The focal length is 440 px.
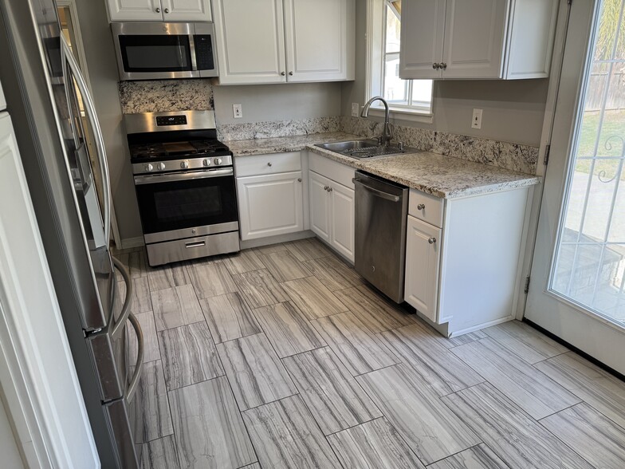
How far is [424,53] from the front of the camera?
8.55ft

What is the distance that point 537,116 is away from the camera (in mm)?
2307

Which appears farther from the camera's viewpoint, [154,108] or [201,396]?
[154,108]

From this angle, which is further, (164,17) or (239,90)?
(239,90)

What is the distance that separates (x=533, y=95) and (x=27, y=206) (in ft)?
7.59

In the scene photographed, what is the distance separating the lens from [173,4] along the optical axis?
318 cm

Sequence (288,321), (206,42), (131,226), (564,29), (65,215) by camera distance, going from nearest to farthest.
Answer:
1. (65,215)
2. (564,29)
3. (288,321)
4. (206,42)
5. (131,226)

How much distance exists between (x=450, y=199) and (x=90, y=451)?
5.89 feet

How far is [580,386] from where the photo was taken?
82.1 inches

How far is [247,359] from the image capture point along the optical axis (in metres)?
2.38

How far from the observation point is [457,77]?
241cm

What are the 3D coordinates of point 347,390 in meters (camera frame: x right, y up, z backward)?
(0.17, -0.75, -2.12)

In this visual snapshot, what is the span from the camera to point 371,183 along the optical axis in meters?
2.73

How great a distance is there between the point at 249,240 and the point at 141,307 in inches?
45.4

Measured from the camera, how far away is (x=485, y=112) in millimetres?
2631

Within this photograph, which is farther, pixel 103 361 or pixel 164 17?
pixel 164 17

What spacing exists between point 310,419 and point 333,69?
2912 millimetres

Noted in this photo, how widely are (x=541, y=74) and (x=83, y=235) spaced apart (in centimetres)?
217

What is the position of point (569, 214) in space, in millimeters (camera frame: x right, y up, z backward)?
(1307, 99, -2254)

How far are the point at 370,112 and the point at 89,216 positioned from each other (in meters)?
2.86

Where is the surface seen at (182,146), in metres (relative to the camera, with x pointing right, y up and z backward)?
(-1.04, 0.71, -3.56)

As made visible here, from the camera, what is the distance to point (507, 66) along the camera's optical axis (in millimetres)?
2135

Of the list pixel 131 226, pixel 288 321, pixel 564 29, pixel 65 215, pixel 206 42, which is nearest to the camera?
pixel 65 215
